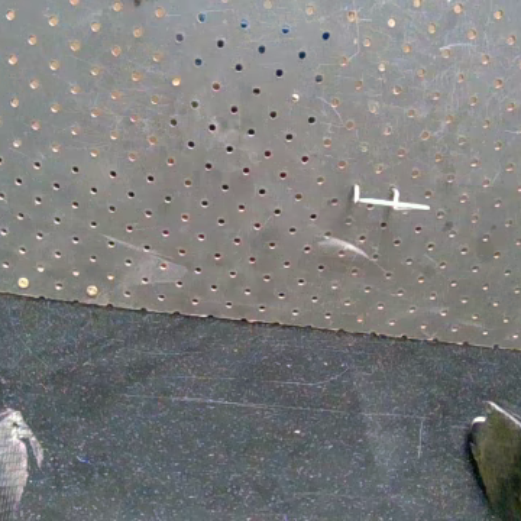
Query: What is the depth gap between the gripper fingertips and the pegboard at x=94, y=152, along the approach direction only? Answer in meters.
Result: About 0.250 meters along the axis.
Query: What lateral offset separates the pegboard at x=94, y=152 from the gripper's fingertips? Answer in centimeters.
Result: About 11.8 centimeters to the left, I think.
